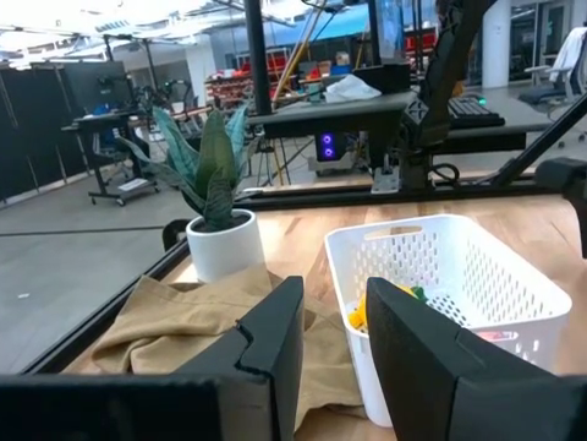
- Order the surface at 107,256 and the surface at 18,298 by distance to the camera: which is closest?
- The surface at 18,298.
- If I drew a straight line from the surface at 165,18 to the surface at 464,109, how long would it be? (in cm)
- 438 cm.
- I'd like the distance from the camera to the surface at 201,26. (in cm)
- 449 cm.
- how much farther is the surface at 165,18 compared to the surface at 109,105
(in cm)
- 62 cm.
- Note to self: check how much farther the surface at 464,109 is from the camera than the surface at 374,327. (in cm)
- 98 cm.
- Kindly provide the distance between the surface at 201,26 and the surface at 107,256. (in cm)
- 304 cm.
